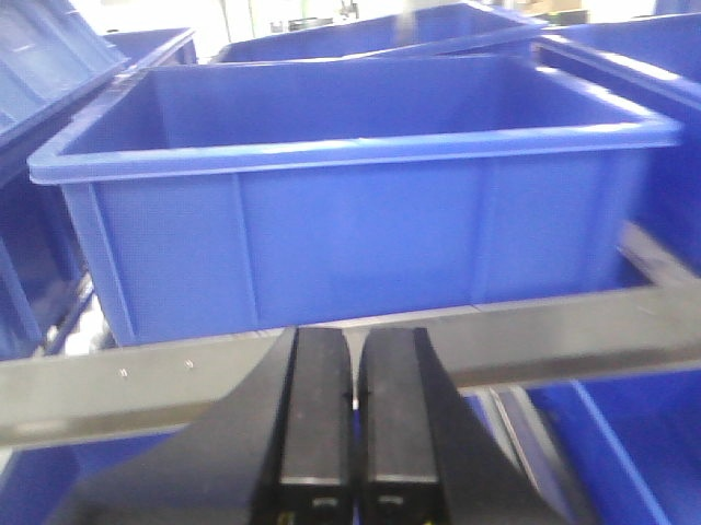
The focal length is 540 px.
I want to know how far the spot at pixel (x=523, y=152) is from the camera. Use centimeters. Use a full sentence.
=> From where the picture was taken, the spot at pixel (x=523, y=152) is about 41.0 centimeters away.
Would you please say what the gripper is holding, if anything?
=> The gripper isn't holding anything.
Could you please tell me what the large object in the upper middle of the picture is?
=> A blue plastic bin
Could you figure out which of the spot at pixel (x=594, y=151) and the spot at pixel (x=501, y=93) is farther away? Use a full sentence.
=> Of the spot at pixel (x=594, y=151) and the spot at pixel (x=501, y=93), the one sitting further away is the spot at pixel (x=501, y=93).
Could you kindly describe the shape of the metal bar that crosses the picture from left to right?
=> It is long, straight and narrow.
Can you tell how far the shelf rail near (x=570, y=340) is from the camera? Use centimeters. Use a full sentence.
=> The distance from the camera to the shelf rail near (x=570, y=340) is 45.4 centimeters.
